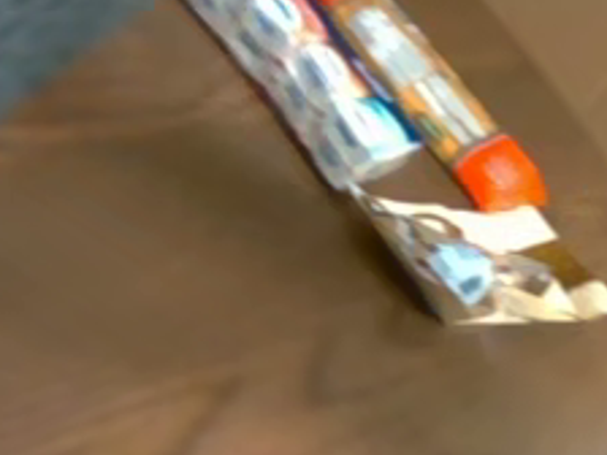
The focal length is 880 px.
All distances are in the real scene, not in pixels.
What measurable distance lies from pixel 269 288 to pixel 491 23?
55.8 cm

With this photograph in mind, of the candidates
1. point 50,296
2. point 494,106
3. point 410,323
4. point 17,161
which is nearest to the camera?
point 50,296

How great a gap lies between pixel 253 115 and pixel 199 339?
0.219 m

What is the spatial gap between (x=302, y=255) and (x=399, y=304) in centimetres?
8.3

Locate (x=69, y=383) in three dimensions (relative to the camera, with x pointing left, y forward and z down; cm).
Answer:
(12.1, 50.0, 8.4)

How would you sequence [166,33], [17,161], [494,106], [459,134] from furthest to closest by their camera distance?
[494,106] > [459,134] > [166,33] > [17,161]

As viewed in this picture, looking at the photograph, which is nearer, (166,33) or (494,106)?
(166,33)

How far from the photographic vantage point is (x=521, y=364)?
69.7 centimetres

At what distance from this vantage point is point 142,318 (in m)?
0.548

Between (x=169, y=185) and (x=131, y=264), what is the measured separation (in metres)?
0.076

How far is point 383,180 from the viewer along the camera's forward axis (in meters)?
0.747

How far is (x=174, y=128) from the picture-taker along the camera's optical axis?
0.660m

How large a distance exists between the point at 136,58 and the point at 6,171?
158 mm

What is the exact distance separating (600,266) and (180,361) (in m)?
0.481

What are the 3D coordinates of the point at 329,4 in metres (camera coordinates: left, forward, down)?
(-0.028, 0.828, -0.198)

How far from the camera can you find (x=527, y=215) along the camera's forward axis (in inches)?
31.64

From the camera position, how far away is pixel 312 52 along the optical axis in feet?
2.249

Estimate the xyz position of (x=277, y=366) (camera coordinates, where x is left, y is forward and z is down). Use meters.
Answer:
(0.015, 0.573, 0.089)

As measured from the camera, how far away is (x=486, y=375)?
667mm

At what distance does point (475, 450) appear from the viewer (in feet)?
2.006

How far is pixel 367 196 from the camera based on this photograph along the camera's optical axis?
2.268ft

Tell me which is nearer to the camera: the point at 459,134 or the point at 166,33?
the point at 166,33

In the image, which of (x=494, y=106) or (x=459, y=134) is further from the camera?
(x=494, y=106)
